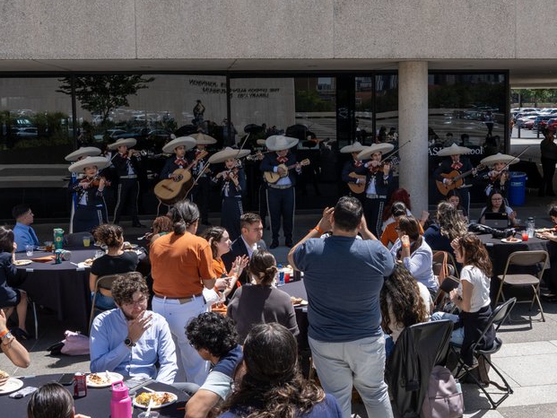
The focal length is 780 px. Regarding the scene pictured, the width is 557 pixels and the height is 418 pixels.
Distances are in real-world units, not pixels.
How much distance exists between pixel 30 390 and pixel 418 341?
2818 millimetres

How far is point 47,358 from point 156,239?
210cm

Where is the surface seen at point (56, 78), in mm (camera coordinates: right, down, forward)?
(-4648, -2771, 17082)

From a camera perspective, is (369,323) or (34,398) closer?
(34,398)

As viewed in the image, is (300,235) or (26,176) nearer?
(300,235)

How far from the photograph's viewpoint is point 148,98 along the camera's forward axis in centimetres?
1727

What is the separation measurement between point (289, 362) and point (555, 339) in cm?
607

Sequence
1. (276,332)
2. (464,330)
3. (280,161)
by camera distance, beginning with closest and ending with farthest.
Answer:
(276,332) < (464,330) < (280,161)

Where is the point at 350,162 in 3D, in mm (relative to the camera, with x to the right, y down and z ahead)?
(1304, -837, 14109)

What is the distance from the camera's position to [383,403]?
5.65 m

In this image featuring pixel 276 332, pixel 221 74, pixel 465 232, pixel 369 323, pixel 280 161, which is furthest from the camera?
pixel 221 74

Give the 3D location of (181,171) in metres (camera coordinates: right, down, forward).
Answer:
(-1.73, -0.68, 14.41)

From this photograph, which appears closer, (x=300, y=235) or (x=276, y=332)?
(x=276, y=332)

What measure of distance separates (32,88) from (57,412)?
14.7 meters

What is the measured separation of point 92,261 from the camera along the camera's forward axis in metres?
9.04

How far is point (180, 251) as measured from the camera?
23.1ft

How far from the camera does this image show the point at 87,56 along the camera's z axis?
12875 millimetres

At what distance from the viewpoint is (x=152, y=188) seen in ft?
56.8

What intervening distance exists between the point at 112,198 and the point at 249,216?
29.2ft

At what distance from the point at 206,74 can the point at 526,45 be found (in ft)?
22.8

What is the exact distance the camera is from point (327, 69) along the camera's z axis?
17.0 meters

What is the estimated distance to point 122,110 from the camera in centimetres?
1731

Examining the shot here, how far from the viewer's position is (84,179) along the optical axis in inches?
493
